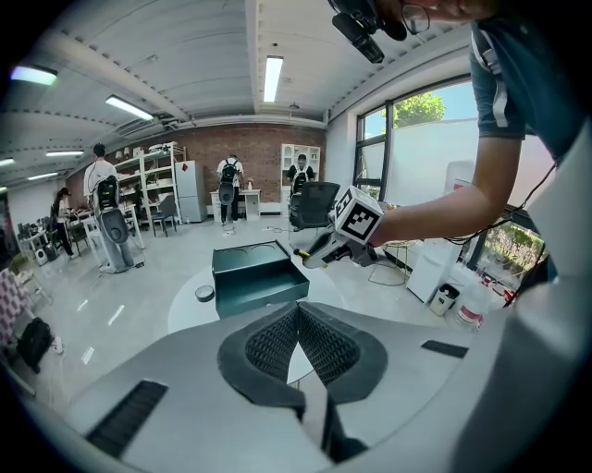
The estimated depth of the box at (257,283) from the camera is 43 centimetres.
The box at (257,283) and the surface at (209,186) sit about 423 centimetres from each other.
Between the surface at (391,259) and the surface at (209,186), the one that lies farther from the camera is the surface at (209,186).
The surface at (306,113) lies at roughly 328 centimetres from the camera.
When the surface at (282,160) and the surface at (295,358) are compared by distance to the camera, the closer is the surface at (295,358).
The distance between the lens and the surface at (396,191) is 219 centimetres.
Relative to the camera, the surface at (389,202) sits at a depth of 238 centimetres.
